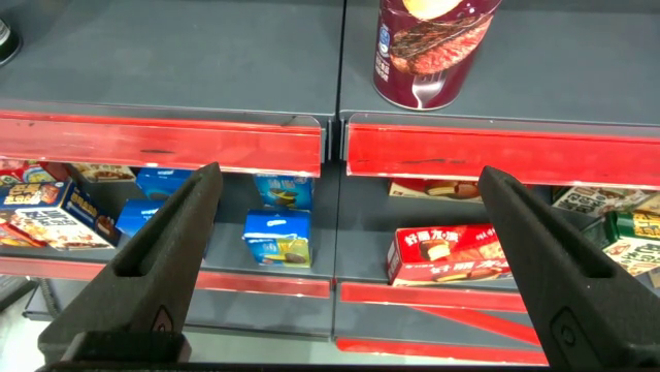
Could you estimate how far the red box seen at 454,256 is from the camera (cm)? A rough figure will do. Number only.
47

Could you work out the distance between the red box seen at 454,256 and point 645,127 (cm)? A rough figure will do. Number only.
29

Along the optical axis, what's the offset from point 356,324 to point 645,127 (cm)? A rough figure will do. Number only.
-60

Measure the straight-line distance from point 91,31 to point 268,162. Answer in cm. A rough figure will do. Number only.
21

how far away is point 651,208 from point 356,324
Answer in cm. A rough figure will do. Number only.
61

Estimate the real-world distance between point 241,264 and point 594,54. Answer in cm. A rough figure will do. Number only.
52

